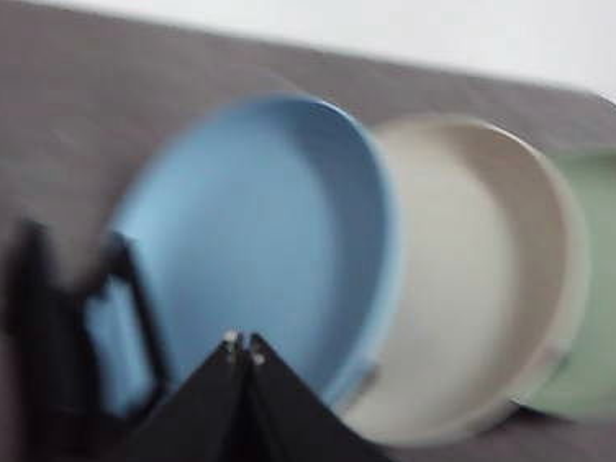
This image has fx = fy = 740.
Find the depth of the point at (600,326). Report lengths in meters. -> 0.520
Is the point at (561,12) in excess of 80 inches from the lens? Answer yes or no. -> no
